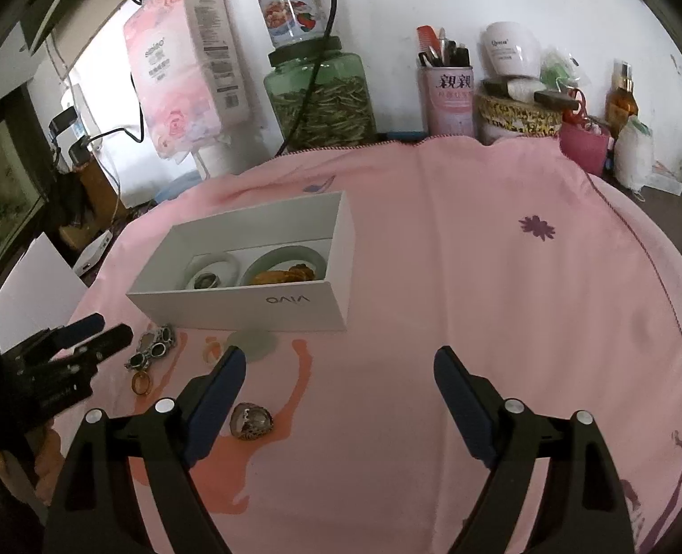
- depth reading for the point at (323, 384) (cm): 15.0
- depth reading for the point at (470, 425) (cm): 7.0
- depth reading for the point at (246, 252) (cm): 25.0
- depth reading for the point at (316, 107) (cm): 25.2
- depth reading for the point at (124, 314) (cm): 24.0
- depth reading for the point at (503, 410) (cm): 6.4
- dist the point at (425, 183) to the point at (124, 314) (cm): 36.2
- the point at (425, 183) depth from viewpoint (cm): 26.2
